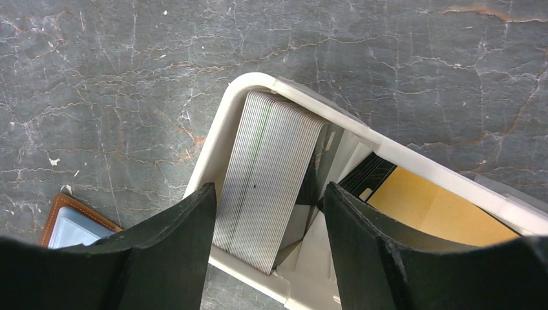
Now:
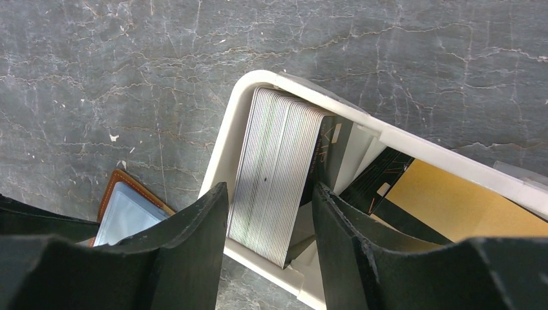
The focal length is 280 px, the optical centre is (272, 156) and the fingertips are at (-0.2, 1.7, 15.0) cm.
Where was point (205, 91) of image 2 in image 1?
[149, 108]
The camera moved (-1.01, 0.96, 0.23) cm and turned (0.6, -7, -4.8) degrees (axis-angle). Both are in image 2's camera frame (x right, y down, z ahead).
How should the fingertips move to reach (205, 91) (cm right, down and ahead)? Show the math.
Same point in image 1: (149, 108)
Lens distortion: small
Corrected for the turn = (149, 108) rotated by (-0.6, 7, 4.8) degrees = (192, 105)
Shift in y = 105 - 91 = 14 px
Pixels from centre = 105 - 156 = -51 px
Depth = (focal length × move down - pixels from centre × move ahead) / shift = (280 × 0.96 - (-51) × 0.23) / 14 = (268.8 - (-11.73)) / 14 = 280.53 / 14 = 20.0 cm
Right of the camera = (x - centre x) × depth / focal length = (205 - 272) × 20.0 / 280 = -4.8 cm
Down from the camera = (y - centre y) × depth / focal length = (91 - 156) × 20.0 / 280 = -4.6 cm
From the fingertips = (right, down, depth) - fingertips = (-4.8, -4.6, 20.0) - (-0.2, 1.7, 15.0) = (-4.6, -6.3, 5.0) cm
Between the fingers? no
